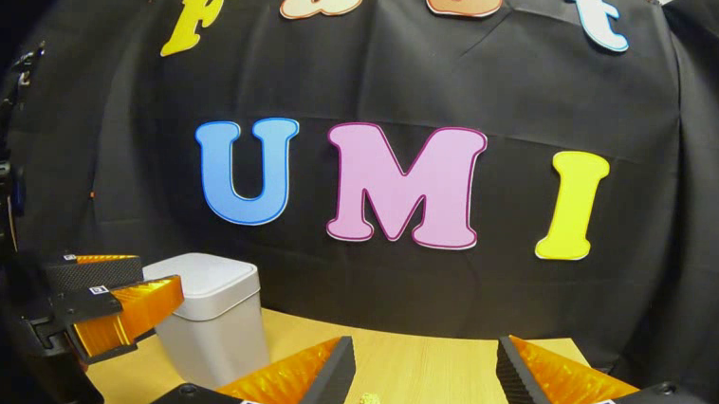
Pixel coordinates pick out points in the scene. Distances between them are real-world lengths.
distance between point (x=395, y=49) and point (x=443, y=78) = 140 millimetres.
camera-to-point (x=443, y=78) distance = 613 millimetres.
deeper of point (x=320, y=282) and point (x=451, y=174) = Point (x=320, y=282).
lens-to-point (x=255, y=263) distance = 831 millimetres.
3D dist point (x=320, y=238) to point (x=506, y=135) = 525 millimetres.
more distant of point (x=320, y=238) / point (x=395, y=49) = Point (x=320, y=238).
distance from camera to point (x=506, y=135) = 599 millimetres.
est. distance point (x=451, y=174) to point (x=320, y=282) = 472 millimetres.
